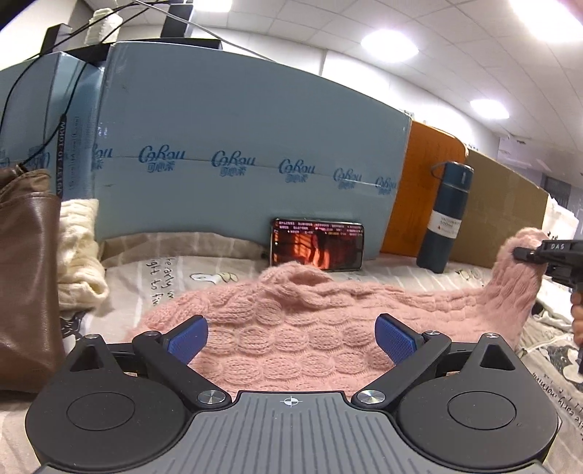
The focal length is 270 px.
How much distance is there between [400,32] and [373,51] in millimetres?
811

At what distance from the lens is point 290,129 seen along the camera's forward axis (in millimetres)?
327

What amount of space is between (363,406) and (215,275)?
25.8 cm

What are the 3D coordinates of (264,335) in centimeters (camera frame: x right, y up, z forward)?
(-2.1, -5.8, 18.3)

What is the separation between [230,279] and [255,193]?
0.114 meters

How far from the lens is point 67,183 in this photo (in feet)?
0.904

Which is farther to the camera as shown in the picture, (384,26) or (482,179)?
(384,26)

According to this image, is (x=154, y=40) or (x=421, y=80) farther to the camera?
(x=421, y=80)

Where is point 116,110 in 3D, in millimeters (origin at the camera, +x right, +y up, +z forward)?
(-195, 154, 222)

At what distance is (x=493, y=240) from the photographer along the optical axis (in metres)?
0.592

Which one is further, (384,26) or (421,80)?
(421,80)

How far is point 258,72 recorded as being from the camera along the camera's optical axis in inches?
10.95

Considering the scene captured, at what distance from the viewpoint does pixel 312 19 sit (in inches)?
95.29

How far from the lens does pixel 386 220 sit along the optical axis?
469mm

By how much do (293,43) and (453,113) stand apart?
3166 mm

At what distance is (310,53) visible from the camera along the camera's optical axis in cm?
326.9

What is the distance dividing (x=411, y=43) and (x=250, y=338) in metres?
3.762

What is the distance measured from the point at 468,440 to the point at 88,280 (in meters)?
0.271

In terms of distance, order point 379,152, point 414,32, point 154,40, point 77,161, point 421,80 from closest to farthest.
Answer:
1. point 154,40
2. point 77,161
3. point 379,152
4. point 414,32
5. point 421,80

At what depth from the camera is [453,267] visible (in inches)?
20.91

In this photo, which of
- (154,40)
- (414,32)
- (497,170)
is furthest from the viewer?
(414,32)

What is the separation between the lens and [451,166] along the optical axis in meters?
0.439

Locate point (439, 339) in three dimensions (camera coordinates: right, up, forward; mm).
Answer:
(51, -31, 83)
